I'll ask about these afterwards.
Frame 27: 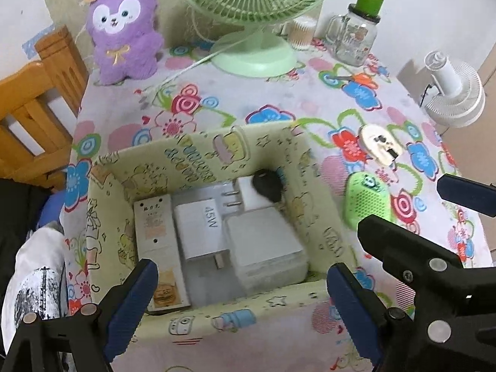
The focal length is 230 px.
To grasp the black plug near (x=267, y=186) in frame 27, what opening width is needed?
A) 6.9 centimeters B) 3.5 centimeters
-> B
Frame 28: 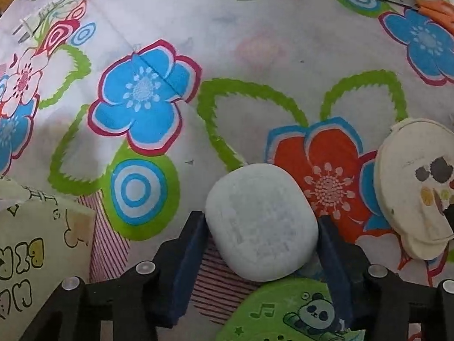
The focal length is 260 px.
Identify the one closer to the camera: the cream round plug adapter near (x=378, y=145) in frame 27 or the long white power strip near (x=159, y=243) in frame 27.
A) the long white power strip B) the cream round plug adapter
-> A
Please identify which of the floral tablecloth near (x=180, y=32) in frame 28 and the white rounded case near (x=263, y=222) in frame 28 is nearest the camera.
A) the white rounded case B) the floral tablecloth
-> A
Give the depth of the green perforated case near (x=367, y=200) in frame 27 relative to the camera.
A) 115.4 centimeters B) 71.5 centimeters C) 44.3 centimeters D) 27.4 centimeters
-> D
